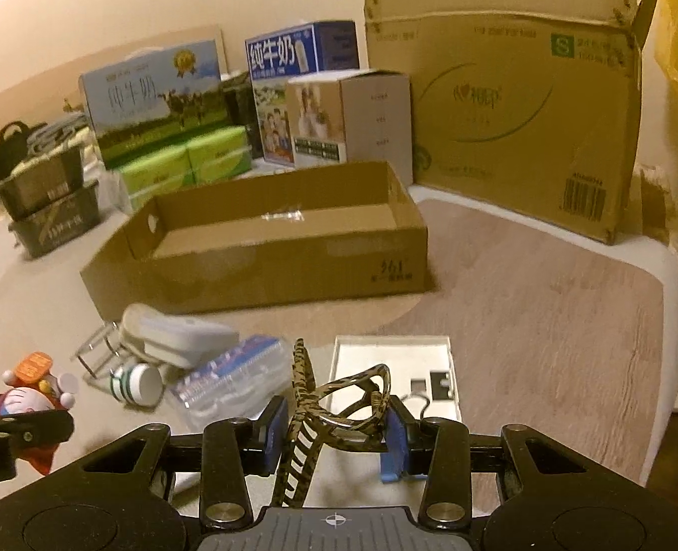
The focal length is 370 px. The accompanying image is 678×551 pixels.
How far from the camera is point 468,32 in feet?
1.283

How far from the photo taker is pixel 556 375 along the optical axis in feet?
0.776

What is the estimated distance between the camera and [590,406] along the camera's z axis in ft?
0.677

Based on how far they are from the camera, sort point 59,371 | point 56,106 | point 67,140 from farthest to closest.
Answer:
point 56,106 > point 67,140 > point 59,371

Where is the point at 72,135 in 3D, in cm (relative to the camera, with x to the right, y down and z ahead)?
(-90.4, -50.6, 98.6)

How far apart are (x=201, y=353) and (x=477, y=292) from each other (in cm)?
24.2

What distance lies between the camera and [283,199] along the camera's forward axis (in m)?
0.502

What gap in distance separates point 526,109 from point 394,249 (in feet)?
0.896

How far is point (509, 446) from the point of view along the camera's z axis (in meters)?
0.075

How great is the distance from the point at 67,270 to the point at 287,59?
504mm

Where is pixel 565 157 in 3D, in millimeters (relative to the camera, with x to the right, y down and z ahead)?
(274, -151, 384)

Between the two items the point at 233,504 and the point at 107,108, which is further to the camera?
the point at 107,108

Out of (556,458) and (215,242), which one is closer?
(556,458)

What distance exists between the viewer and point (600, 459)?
0.556 feet

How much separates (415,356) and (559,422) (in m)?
0.117

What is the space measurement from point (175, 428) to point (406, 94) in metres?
0.506

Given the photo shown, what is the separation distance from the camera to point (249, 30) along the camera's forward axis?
5.004 ft

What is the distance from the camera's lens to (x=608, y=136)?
0.328m

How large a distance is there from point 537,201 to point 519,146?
7.6 cm

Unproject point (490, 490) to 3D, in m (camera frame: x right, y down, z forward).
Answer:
(0.083, 0.114, 0.167)

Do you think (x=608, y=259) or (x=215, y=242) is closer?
(x=608, y=259)

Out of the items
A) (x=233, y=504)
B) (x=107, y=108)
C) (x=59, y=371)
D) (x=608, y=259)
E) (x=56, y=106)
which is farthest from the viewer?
(x=56, y=106)

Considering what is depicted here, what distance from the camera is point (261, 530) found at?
49 millimetres
